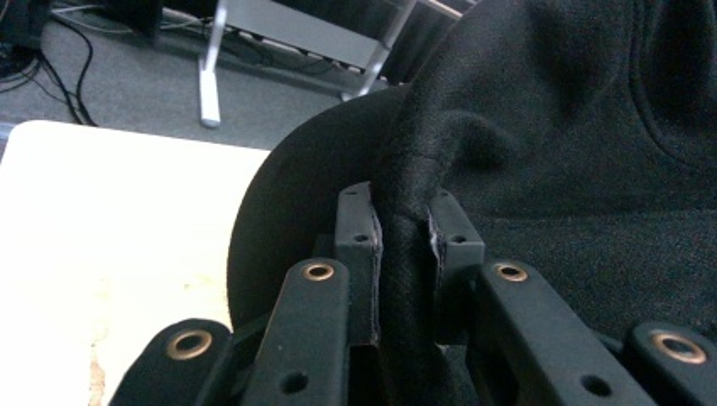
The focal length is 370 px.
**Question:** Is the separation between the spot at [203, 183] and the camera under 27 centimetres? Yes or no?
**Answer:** no

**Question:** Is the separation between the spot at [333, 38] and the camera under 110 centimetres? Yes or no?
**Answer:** no

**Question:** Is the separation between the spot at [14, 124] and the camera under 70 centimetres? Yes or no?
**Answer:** no

